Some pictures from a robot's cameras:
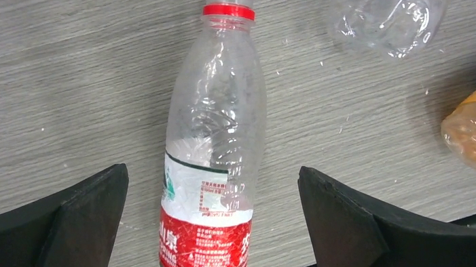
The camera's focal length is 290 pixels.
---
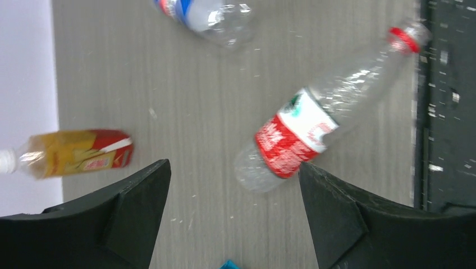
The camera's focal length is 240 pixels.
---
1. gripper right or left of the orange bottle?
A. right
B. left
A
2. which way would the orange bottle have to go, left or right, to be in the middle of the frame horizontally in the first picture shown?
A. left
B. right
A
